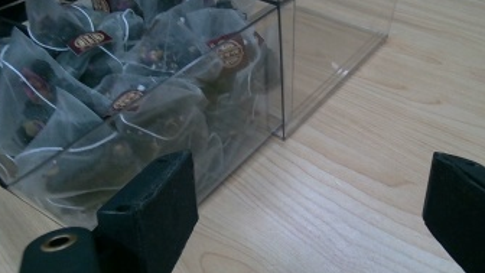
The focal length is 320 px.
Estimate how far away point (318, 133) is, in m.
0.25
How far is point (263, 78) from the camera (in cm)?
20.1
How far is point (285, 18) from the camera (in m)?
0.18
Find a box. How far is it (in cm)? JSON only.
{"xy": [227, 100], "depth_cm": 18.6}
